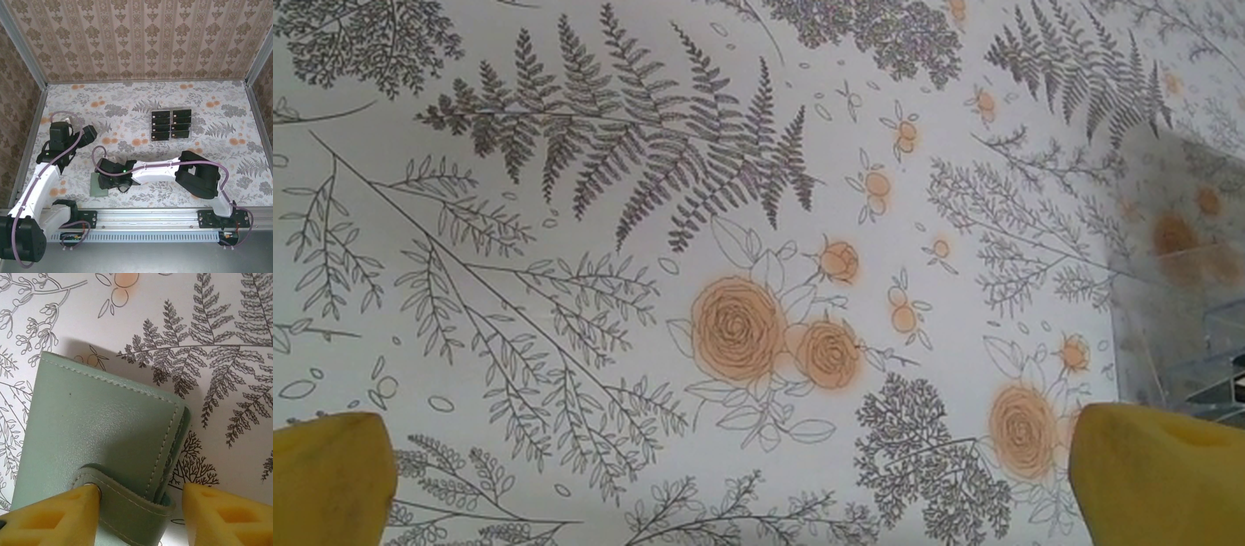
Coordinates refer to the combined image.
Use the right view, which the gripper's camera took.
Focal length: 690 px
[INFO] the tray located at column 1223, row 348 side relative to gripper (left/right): Right.
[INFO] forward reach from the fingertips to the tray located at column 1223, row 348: 0.17 meters.
